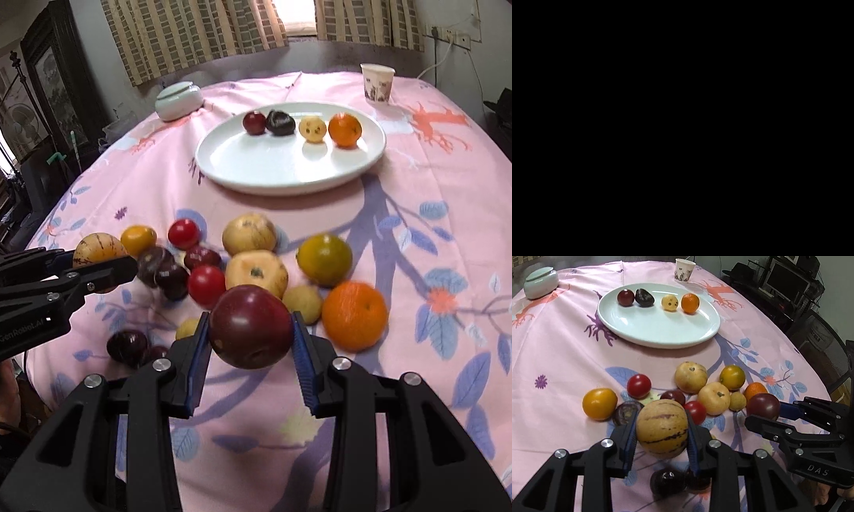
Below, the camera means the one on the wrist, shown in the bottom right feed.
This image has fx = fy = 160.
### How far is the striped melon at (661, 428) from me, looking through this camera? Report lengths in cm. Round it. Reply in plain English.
Seen from the camera, the striped melon at (661, 428) lies at a depth of 9 cm.

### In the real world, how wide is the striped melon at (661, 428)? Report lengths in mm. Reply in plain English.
Edge to edge, the striped melon at (661, 428) spans 33 mm.

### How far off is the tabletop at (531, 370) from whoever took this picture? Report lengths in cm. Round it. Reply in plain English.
From where the picture was taken, the tabletop at (531, 370) is about 20 cm away.

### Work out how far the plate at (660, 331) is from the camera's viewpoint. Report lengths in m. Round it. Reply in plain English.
Measured from the camera, the plate at (660, 331) is 0.29 m away.

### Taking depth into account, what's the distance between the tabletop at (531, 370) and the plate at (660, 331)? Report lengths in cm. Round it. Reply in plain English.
The real-world distance between the tabletop at (531, 370) and the plate at (660, 331) is approximately 25 cm.

